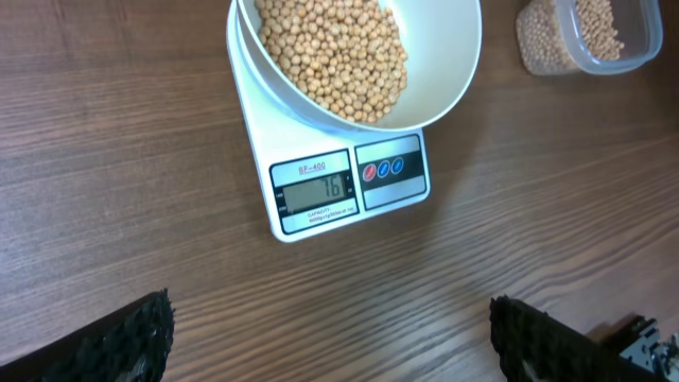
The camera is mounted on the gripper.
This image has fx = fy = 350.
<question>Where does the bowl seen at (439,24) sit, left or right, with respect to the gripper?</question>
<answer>Right</answer>
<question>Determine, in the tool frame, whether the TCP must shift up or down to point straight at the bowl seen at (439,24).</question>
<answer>Up</answer>
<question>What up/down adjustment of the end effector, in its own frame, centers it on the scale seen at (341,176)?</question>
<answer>Down: 0.040m</answer>
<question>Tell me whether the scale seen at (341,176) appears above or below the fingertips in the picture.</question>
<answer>Above</answer>
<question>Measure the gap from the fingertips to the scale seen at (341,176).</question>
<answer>~0.189m</answer>
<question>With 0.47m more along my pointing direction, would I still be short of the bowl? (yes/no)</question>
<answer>No</answer>
